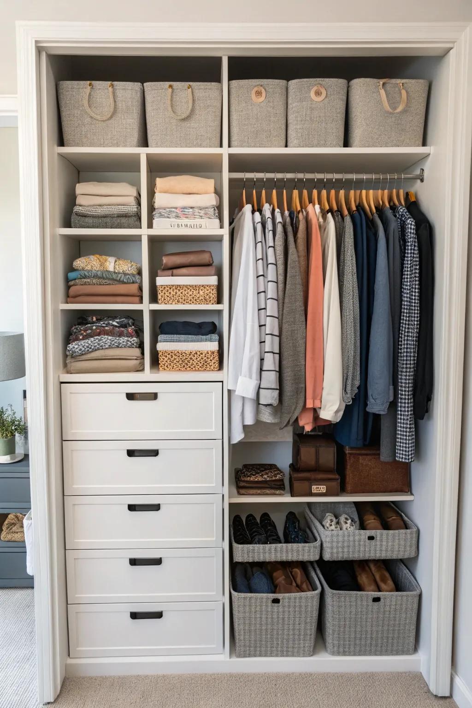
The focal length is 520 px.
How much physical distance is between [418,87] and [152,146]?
3.34ft

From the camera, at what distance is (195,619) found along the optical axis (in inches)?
81.3

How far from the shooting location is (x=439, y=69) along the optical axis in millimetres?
1887

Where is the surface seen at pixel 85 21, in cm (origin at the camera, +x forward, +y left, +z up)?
(176, 51, 114)

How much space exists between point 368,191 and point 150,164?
34.8 inches

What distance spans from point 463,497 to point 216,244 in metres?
1.46

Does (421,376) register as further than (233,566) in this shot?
No

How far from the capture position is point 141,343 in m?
2.26

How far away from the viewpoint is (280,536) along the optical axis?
8.25 ft

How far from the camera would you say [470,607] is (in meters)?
1.85

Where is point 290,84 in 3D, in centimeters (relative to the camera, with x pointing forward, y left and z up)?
(193, -20, 101)

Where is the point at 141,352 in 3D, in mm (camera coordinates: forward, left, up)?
(2117, 388, 5)

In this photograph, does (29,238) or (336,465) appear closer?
(29,238)

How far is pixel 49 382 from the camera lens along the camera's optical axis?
75.0 inches

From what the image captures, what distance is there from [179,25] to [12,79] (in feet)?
2.87

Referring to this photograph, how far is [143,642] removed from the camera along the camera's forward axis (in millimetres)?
2070

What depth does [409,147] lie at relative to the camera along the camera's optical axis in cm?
195

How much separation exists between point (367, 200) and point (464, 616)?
1615mm

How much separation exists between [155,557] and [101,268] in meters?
1.17

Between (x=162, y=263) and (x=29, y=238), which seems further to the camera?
(x=162, y=263)

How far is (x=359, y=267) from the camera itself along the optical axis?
6.43 feet
